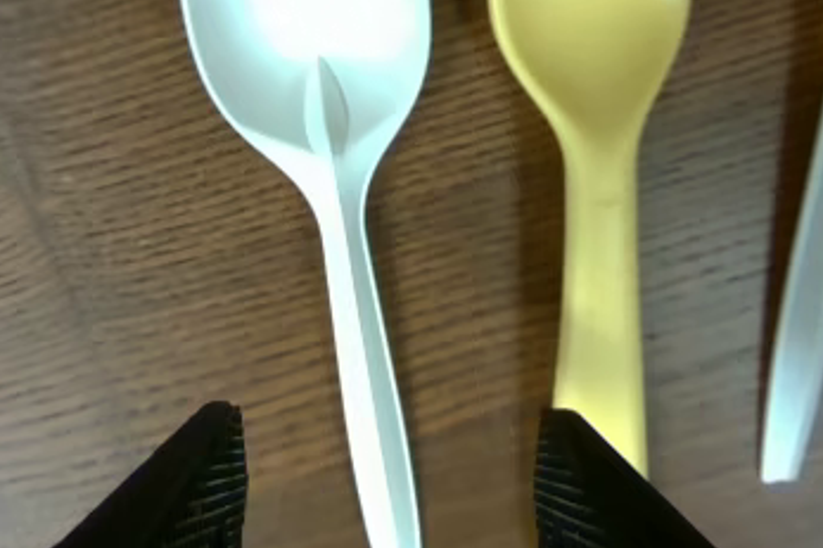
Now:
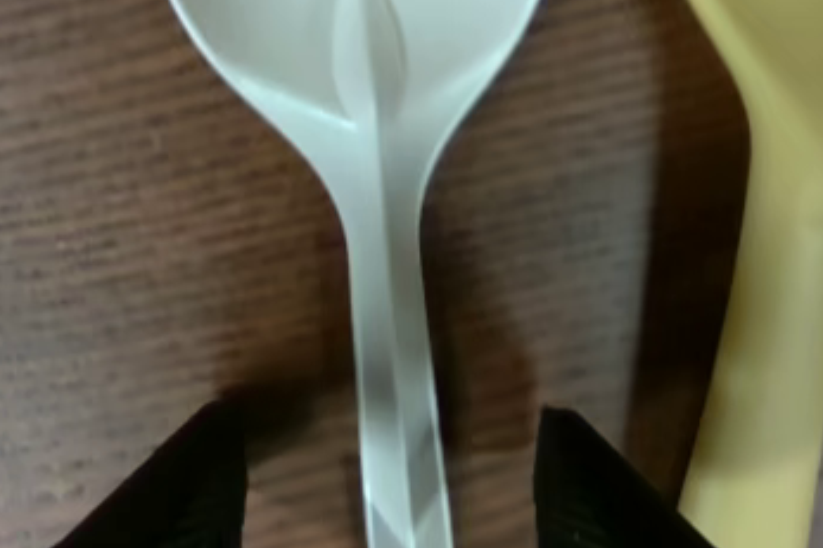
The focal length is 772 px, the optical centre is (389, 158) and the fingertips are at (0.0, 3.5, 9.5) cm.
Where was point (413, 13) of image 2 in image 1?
[352, 91]
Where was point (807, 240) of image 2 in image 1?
[604, 216]
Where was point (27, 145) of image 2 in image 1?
[121, 180]
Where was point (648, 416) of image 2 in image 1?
[534, 342]
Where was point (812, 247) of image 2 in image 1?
[607, 220]
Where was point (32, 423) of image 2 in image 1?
[124, 361]
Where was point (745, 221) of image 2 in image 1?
[566, 206]
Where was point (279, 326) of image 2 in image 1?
[282, 289]
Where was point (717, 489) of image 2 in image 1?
[574, 381]
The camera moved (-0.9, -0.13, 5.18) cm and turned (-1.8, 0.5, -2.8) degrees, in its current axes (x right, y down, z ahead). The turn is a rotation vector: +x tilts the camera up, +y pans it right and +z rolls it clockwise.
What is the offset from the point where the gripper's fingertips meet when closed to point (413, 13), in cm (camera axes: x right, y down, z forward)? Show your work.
Match in image 1: (352, 91)
Lens distortion: small
Corrected for the turn = (352, 91) rotated by (1.8, -0.5, 2.8) degrees = (349, 65)
Shift in x = 349 − 413 = -64 px
Pixels from centre = 349 − 389 = -40 px
Depth = (focal length × move right − pixels from centre × move ahead) ÷ shift = (772 × (-0.9) − (-40) × 5.18) ÷ (-64) = (-694.8 − (-207.2)) ÷ (-64) = -487.6 ÷ (-64) = 7.6 cm
Right of the camera = (x − centre x) × depth ÷ focal length = (413 − 389) × 7.6 ÷ 772 = 0.2 cm
Down from the camera = (y − centre y) × depth ÷ focal length = (13 − 158) × 7.6 ÷ 772 = -1.4 cm
From the fingertips = (right, down, depth) − fingertips = (0.2, -1.4, 7.6) − (0.0, 3.5, 9.5) = (0.2, -4.9, -1.9) cm
Between the fingers? no
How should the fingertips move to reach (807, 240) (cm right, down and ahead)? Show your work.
Match in image 1: (604, 216)
Lens distortion: small
Corrected for the turn = (604, 216) rotated by (1.8, -0.5, 2.8) degrees = (594, 202)
Shift in x = 594 − 807 = -213 px
Pixels from centre = 594 − 389 = 205 px
Depth = (focal length × move right − pixels from centre × move ahead) ÷ shift = (772 × (-0.9) − 205 × 5.18) ÷ (-213) = (-694.8 − 1061.9) ÷ (-213) = -1756.7 ÷ (-213) = 8.2 cm
Right of the camera = (x − centre x) × depth ÷ focal length = (807 − 389) × 8.2 ÷ 772 = 4.4 cm
Down from the camera = (y − centre y) × depth ÷ focal length = (240 − 158) × 8.2 ÷ 772 = 0.9 cm
From the fingertips = (right, down, depth) − fingertips = (4.4, 0.9, 8.2) − (0.0, 3.5, 9.5) = (4.4, -2.6, -1.3) cm
Between the fingers? no
